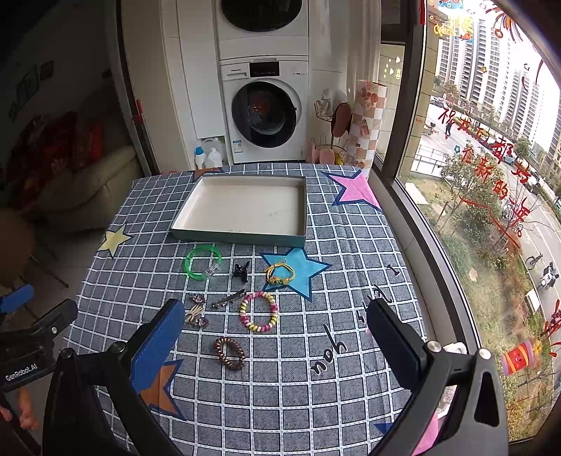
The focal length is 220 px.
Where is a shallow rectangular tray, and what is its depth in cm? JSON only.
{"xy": [241, 237], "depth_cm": 42.5}
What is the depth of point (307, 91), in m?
1.219
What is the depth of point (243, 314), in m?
0.341
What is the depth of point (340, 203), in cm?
51.5
